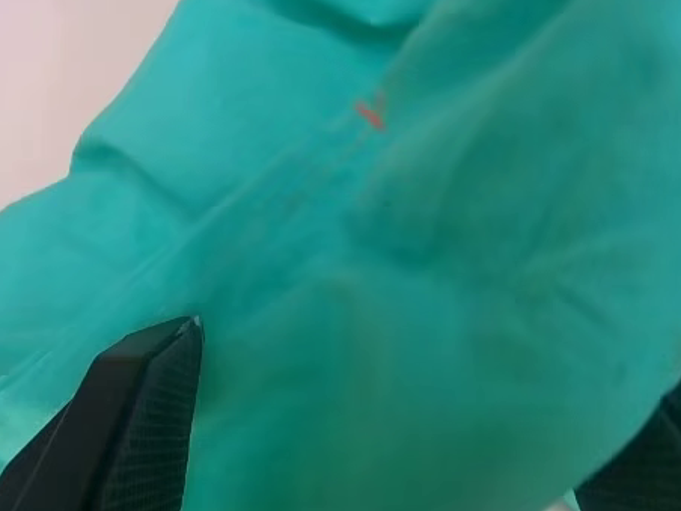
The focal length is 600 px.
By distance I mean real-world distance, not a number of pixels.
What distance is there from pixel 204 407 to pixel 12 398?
0.04 meters

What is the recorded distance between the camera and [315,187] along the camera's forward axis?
110mm

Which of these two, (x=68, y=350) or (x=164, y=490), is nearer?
(x=164, y=490)

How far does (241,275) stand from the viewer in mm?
105

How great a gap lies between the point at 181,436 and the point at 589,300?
58 millimetres

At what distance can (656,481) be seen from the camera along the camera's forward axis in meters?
0.07

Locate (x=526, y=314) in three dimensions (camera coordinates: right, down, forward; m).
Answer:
(0.022, 0.007, 0.071)

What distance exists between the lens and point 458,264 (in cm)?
8.5

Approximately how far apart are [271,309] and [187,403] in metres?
0.02

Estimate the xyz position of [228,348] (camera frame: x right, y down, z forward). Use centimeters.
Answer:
(-1.9, 1.6, 10.0)

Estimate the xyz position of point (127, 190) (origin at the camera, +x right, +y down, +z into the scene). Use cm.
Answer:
(-4.9, -1.5, 13.8)

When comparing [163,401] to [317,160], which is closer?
[163,401]

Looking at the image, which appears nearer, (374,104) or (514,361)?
(514,361)

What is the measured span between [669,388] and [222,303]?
69 mm

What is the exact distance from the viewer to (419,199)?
9.3cm

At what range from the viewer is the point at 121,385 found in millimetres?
72

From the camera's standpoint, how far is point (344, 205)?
4.11 inches

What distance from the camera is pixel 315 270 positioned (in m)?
0.10

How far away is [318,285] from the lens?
98 mm

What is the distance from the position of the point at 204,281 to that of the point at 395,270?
0.04m
